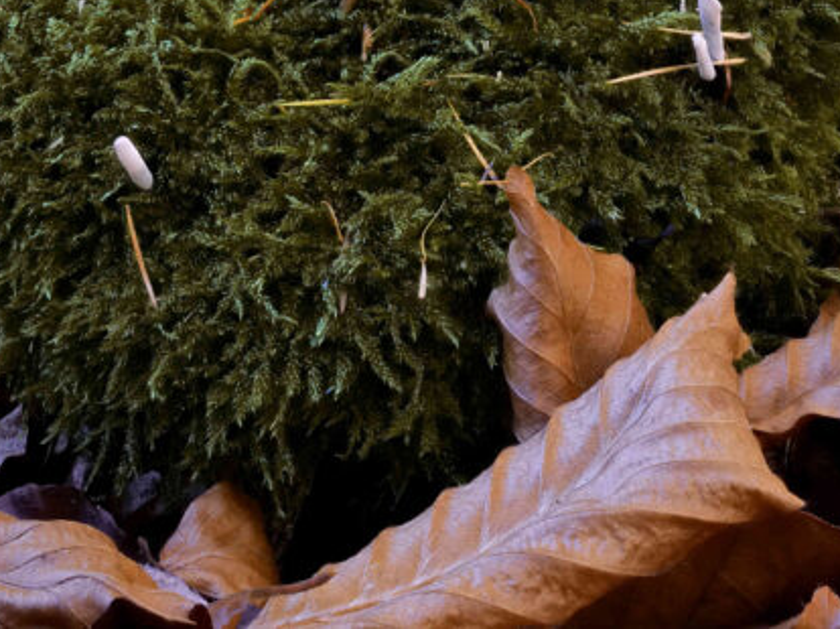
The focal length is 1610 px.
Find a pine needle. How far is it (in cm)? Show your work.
Pixel: (672, 70)
Opposite edges: (605, 82), (745, 59)
Apparent size = sqrt((745 - 605)^2 + (82 - 59)^2) = 142 px
True size ≈ 2.9 cm
Distance from the camera = focal length * true size / apparent size = 1610 * 2.9 / 142 = 32.9 cm
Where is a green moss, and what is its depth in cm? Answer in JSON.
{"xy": [412, 102], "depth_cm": 32.4}
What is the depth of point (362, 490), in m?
0.33
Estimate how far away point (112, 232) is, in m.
0.32
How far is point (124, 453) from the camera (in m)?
0.33
